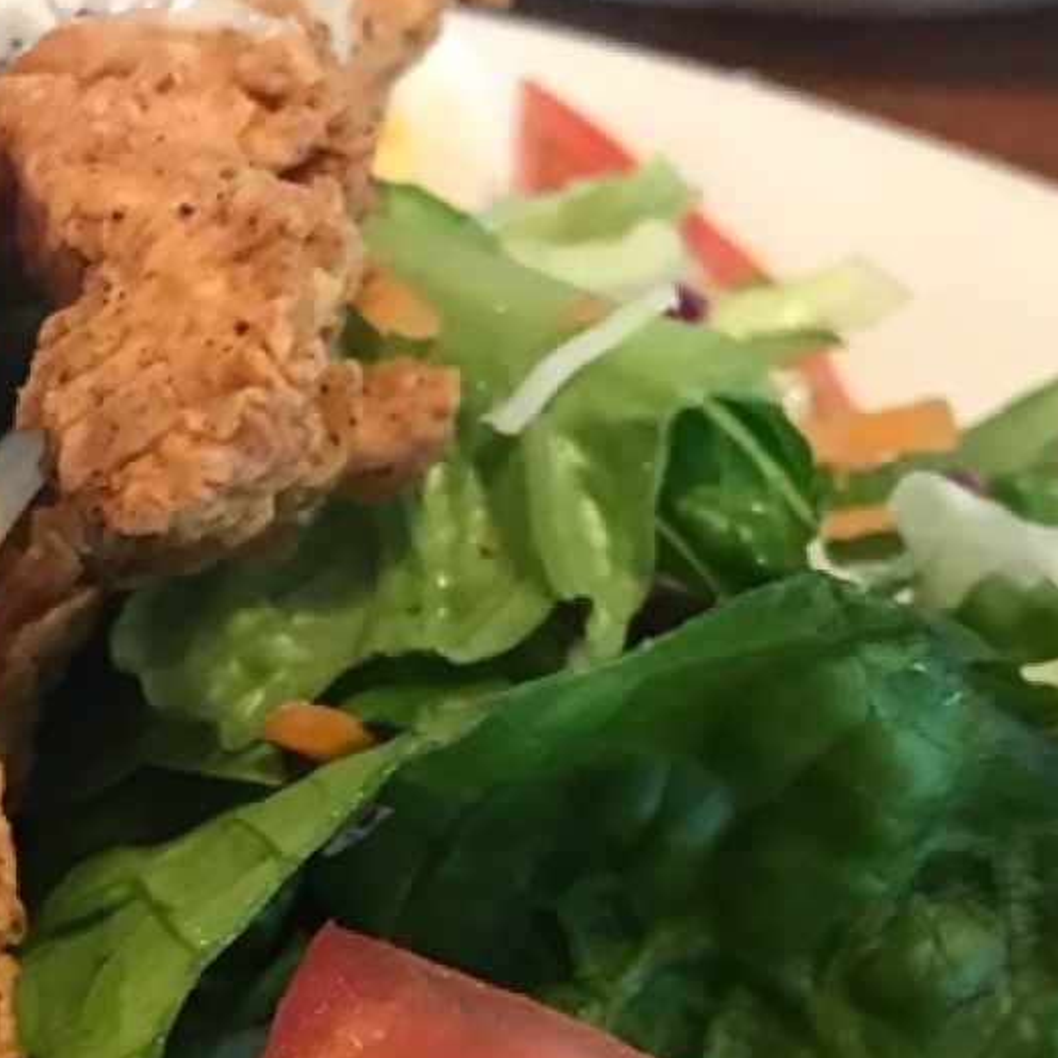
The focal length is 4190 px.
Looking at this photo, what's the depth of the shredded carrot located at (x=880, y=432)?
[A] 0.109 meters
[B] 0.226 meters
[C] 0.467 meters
C

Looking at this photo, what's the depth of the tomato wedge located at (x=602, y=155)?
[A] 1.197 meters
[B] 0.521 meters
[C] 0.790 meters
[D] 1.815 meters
B

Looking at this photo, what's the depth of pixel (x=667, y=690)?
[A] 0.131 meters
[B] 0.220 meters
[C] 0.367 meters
C

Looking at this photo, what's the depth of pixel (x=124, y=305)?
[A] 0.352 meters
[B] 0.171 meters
A

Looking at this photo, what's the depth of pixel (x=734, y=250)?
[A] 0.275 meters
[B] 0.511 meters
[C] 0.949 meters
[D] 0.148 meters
B

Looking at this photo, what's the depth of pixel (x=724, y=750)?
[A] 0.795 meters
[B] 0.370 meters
B

